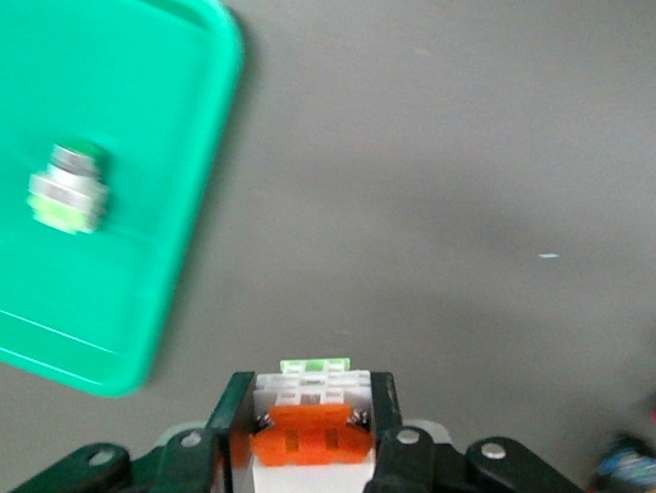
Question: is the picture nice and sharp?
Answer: no, it's a bit blurry, especially around the small part on the left.

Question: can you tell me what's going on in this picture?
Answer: a black gripper is holding a white and orange part over a grey surface, with a green tray holding a small white and green part off to the left.

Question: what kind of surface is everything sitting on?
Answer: a plain grey surface

Question: What's the spatial distance between the green tray near [13, 39] and the spot at [222, 335]?
Answer: approximately 26.5 centimetres

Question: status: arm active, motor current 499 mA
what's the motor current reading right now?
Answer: the motor current is 499 mA.

Question: The spot at [360, 352] — depth?
Answer: approximately 41.2 centimetres

